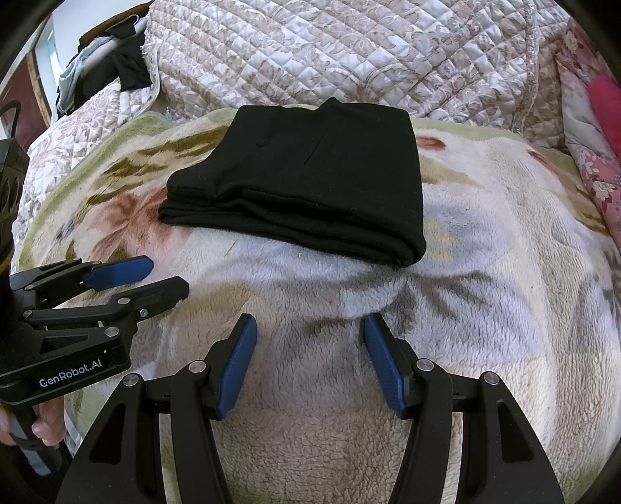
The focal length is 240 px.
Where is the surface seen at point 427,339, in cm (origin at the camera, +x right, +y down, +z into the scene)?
(5.8, 3.9, 10.3)

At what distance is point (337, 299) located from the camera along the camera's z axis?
12.6cm

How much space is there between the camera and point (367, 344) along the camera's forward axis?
0.104 meters

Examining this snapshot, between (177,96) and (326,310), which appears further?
(177,96)

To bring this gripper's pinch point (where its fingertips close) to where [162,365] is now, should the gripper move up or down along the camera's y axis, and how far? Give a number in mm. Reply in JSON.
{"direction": "down", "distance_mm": 23}

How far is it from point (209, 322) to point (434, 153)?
0.818ft

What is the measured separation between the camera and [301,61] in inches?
11.88

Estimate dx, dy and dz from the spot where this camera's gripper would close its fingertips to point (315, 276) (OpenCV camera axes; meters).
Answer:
(0.002, -0.027, 0.008)

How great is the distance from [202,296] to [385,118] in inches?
8.86

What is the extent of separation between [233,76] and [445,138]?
1.301ft

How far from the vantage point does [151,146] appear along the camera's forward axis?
0.287 meters

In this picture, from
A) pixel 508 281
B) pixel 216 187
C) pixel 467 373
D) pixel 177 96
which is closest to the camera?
pixel 467 373

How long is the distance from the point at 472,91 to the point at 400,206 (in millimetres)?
342

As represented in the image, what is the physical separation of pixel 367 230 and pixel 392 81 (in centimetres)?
32.2

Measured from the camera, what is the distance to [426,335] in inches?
4.12

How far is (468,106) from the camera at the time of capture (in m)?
0.263

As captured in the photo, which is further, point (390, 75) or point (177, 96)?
point (177, 96)

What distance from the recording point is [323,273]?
0.451ft

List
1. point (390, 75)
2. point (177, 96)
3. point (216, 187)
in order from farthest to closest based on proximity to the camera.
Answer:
point (177, 96), point (390, 75), point (216, 187)

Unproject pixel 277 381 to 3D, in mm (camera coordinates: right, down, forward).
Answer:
(-14, 56, 99)

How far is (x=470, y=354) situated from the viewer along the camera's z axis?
9.1 cm

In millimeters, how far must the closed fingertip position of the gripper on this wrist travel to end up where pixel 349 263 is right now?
42

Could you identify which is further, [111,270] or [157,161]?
[157,161]

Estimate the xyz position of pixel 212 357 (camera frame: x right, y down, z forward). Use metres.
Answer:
(-0.038, 0.038, 0.082)

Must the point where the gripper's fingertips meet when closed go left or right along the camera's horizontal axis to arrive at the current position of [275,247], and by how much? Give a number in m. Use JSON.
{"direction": "left", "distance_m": 0.023}

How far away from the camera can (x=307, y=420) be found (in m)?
0.086

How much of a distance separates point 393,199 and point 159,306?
0.148m
